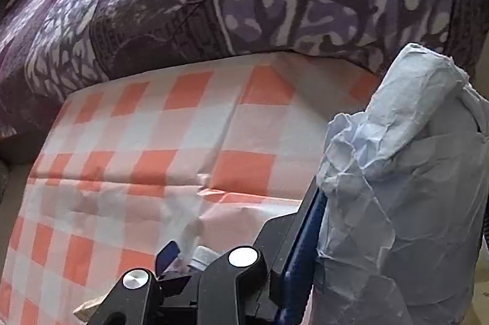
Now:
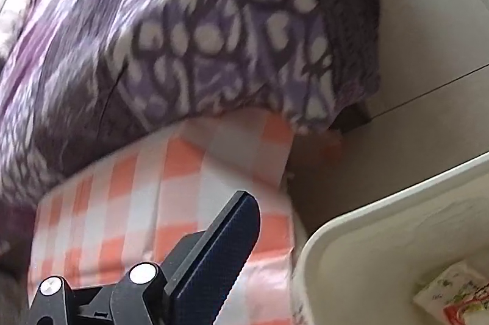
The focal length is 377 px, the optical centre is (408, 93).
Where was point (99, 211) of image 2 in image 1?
[147, 119]
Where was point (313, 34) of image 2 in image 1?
[440, 7]
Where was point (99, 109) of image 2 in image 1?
[181, 16]
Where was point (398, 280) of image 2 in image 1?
hidden
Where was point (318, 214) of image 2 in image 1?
hidden
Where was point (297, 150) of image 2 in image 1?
hidden
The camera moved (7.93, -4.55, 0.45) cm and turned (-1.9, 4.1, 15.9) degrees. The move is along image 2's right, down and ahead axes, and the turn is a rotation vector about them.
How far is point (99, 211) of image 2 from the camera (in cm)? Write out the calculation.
Match in image 1: (147, 119)
Lens distortion: too large to triangulate
Depth by eye ≈ 33.5 cm
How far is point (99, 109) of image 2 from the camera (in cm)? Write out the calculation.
Match in image 1: (181, 16)
Lens distortion: too large to triangulate
Depth by eye ≈ 37.3 cm
